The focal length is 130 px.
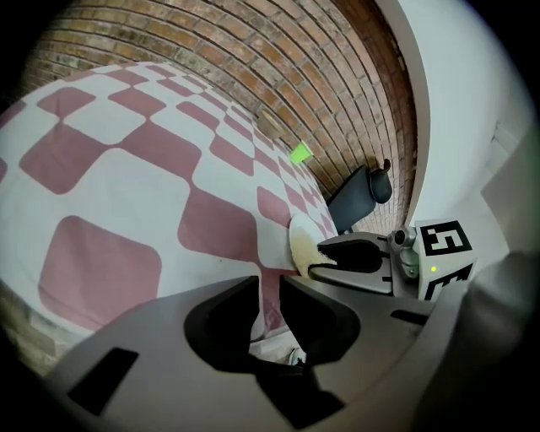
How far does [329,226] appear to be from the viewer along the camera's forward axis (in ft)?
1.421

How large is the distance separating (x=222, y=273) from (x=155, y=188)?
0.324 feet

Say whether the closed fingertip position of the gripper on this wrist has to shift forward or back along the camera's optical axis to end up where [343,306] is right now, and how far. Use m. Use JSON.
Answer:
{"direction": "back", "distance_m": 0.064}

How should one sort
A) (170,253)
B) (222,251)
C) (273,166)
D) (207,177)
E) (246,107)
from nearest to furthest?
(170,253), (222,251), (207,177), (273,166), (246,107)

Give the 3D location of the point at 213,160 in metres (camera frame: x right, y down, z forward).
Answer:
(-0.079, -0.076, 0.163)

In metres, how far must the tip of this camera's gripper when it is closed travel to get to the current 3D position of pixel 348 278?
0.085

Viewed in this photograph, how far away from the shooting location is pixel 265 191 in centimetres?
22.3

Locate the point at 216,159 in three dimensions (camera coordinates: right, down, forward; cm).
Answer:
(-7.7, -8.1, 17.0)

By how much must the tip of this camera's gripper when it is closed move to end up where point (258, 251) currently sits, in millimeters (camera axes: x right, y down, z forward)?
(-21, -10, 38)

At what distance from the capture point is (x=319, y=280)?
0.471 feet

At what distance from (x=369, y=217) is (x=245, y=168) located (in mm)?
1549

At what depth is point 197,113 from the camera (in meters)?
0.187

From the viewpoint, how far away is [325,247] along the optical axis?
177mm

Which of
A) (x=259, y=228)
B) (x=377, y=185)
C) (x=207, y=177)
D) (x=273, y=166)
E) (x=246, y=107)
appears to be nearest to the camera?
(x=207, y=177)

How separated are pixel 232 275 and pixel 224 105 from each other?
432 millimetres

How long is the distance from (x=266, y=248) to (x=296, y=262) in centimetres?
5.3

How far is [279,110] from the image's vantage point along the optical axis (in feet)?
1.419

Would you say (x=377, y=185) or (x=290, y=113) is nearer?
(x=290, y=113)

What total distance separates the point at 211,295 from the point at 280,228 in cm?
15.1

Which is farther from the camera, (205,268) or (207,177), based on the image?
(207,177)

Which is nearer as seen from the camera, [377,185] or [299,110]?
[299,110]

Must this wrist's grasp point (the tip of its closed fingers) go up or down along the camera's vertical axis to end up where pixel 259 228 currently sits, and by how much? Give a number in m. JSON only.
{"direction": "up", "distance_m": 0.035}

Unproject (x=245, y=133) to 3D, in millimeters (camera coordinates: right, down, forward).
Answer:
(-63, -207, 292)

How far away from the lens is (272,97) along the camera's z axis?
15.34 inches

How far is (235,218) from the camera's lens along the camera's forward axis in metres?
0.147

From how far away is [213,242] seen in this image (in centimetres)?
11.3

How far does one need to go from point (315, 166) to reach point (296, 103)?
0.349 metres
